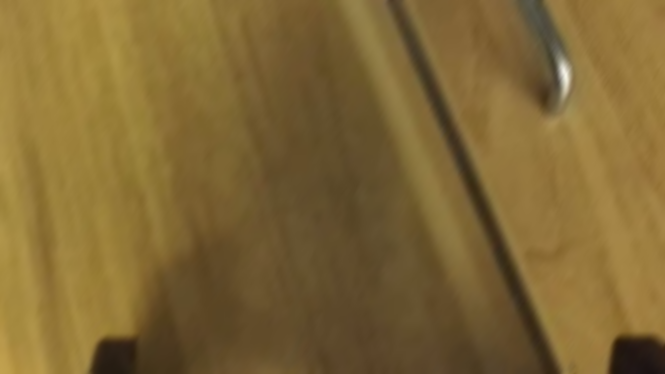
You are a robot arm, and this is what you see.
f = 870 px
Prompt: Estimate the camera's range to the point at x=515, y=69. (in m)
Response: 0.381 m.

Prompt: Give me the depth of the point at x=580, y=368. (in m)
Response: 0.330 m.

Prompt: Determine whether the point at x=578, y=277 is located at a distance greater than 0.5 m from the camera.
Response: No.

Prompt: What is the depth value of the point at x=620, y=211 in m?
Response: 0.353 m.

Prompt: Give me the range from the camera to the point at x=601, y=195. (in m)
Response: 0.356 m.

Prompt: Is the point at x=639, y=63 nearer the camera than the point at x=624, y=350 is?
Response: No.

